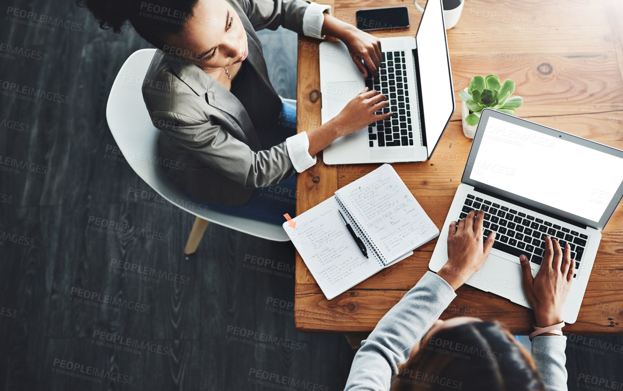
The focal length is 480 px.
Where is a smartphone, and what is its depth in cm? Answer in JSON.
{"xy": [382, 19], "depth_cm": 123.7}
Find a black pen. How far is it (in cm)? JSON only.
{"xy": [354, 236], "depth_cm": 106.0}
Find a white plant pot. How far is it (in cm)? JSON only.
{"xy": [466, 127], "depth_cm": 109.1}
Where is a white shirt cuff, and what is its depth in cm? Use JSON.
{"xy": [299, 151], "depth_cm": 111.4}
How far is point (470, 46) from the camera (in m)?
1.199
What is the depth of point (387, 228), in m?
1.061
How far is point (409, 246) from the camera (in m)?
1.040
